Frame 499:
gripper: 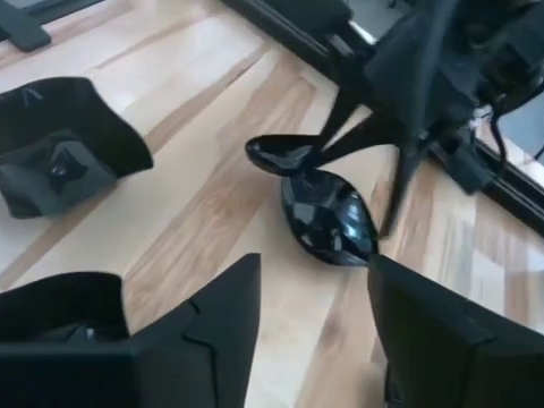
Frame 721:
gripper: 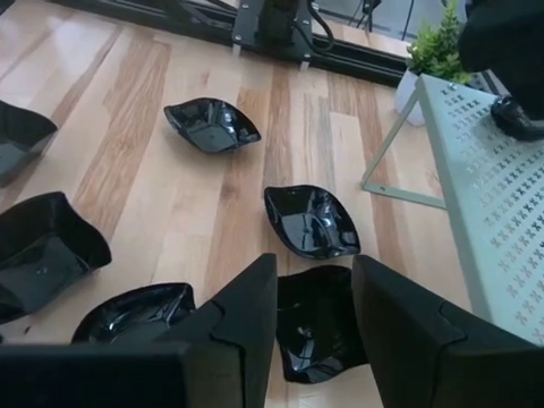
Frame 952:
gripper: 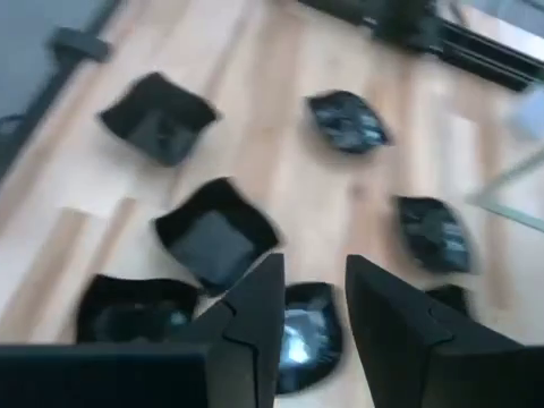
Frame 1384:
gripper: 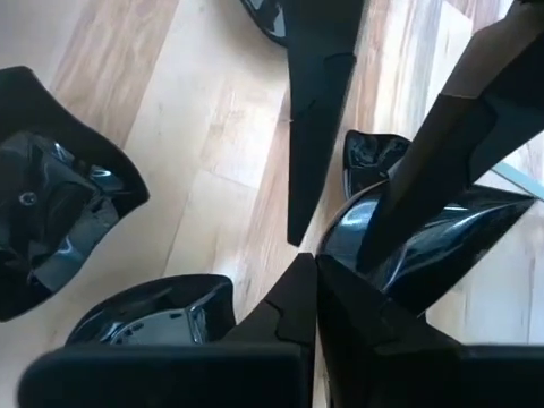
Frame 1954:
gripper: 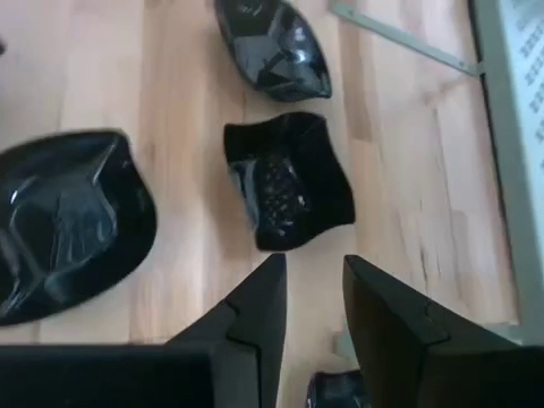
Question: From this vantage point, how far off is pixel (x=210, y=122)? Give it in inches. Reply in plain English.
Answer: The range from the camera to pixel (x=210, y=122) is 10.5 inches.

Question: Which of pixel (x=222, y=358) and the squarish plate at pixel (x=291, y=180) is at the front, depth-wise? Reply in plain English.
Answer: Out of pixel (x=222, y=358) and the squarish plate at pixel (x=291, y=180), closest to the camera is pixel (x=222, y=358).

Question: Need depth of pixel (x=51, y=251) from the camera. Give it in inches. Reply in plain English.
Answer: The z-distance from the camera to pixel (x=51, y=251) is 7.3 inches.

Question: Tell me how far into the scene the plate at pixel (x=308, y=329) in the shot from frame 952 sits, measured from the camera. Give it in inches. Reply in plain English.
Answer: The plate at pixel (x=308, y=329) in the shot from frame 952 lies at roughly 12.3 inches from the camera.

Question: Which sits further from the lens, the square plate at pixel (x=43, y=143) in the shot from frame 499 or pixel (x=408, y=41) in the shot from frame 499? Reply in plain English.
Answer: Of the two, pixel (x=408, y=41) in the shot from frame 499 and the square plate at pixel (x=43, y=143) in the shot from frame 499, the farther is the square plate at pixel (x=43, y=143) in the shot from frame 499.

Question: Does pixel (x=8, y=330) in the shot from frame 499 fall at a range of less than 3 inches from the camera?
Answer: No

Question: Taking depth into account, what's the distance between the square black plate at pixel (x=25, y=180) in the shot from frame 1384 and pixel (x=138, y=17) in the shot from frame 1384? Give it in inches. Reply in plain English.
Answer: In the real scene, the square black plate at pixel (x=25, y=180) in the shot from frame 1384 and pixel (x=138, y=17) in the shot from frame 1384 are separated by 4.7 inches, point to point.

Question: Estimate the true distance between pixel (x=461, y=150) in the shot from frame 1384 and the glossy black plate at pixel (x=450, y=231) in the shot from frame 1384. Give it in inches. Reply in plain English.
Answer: The Euclidean distance from pixel (x=461, y=150) in the shot from frame 1384 to the glossy black plate at pixel (x=450, y=231) in the shot from frame 1384 measures 1.5 inches.

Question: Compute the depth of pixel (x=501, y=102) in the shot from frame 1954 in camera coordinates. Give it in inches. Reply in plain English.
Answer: Judging by eye, pixel (x=501, y=102) in the shot from frame 1954 is 7.0 inches from the camera.

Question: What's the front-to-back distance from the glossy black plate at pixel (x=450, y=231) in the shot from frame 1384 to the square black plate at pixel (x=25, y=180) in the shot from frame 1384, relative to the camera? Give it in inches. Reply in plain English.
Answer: Compared with the glossy black plate at pixel (x=450, y=231) in the shot from frame 1384, the square black plate at pixel (x=25, y=180) in the shot from frame 1384 is farther from the lens by 3.2 inches.

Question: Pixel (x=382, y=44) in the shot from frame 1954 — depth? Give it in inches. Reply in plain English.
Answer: Pixel (x=382, y=44) in the shot from frame 1954 is at a depth of 14.9 inches.

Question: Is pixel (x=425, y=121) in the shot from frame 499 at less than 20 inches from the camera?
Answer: Yes

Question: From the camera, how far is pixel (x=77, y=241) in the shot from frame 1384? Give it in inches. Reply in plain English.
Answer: The scene depth at pixel (x=77, y=241) in the shot from frame 1384 is 7.3 inches.

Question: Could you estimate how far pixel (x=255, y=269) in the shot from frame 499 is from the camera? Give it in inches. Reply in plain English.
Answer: Pixel (x=255, y=269) in the shot from frame 499 has a depth from the camera of 3.7 inches.

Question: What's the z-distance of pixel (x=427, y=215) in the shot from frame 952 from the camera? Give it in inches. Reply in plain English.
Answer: Measured from the camera, pixel (x=427, y=215) in the shot from frame 952 is 15.5 inches away.

